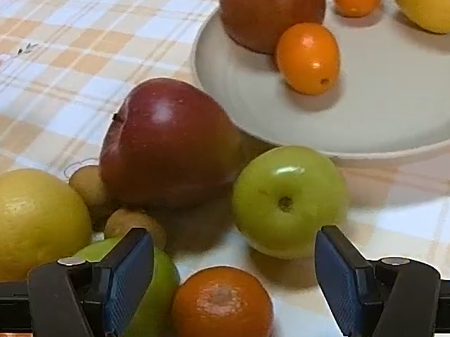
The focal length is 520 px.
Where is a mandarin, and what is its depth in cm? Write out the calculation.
Pixel: (222, 315)
Opposite edges: (174, 328), (272, 303)
Size in pixels = √((272 - 174)² + (328 - 303)²) = 101 px
Real size ≈ 3.7 cm
Depth = focal length × real size / size in pixels = 520 × 3.7 / 101 = 19.0 cm
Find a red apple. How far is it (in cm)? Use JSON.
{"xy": [168, 145], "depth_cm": 20.9}
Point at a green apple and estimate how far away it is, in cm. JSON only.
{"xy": [290, 201], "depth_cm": 19.8}
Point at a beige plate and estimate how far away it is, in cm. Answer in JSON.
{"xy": [398, 117], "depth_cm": 26.7}
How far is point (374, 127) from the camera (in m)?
0.265
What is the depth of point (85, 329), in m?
0.070
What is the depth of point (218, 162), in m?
0.220
